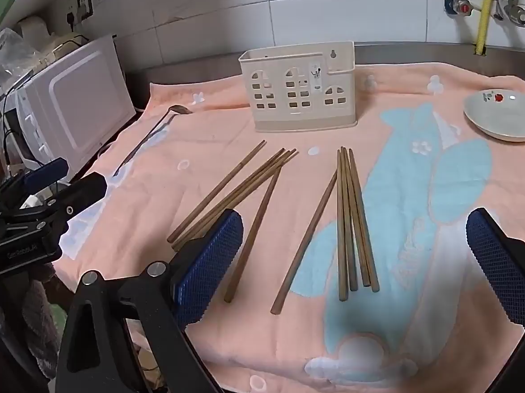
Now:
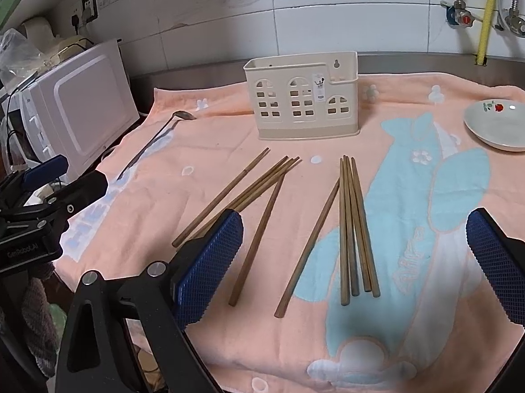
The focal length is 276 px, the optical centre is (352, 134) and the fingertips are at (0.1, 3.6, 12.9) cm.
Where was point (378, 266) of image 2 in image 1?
[377, 259]
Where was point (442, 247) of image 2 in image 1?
[444, 239]
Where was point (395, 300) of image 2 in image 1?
[395, 294]
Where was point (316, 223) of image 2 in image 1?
[314, 216]
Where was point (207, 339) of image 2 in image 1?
[202, 336]
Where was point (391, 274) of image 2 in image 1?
[390, 268]
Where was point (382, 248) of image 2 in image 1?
[381, 241]
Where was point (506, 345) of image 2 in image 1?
[509, 343]
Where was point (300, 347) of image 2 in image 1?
[298, 344]
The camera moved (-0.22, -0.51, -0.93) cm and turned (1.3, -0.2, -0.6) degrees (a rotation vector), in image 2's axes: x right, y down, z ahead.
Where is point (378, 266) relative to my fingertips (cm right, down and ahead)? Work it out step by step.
Match in image 1: (377, 259)
Lens distortion: too large to triangulate
Depth ≈ 27.8 cm
Right of the camera ≈ 2.9 cm
Down from the camera ≈ 14.5 cm
Offset = (right, down, depth) - fingertips = (2.9, 14.5, 27.8) - (0.1, 3.6, 12.9) = (2.8, 10.9, 14.9) cm
Between the fingers? no
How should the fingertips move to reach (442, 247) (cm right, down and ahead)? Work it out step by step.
Match in image 1: (444, 239)
Lens distortion: too large to triangulate
Depth ≈ 29.1 cm
Right of the camera ≈ 10.6 cm
Down from the camera ≈ 13.3 cm
Offset = (right, down, depth) - fingertips = (10.6, 13.3, 29.1) - (0.1, 3.6, 12.9) = (10.5, 9.7, 16.2) cm
Between the fingers? no
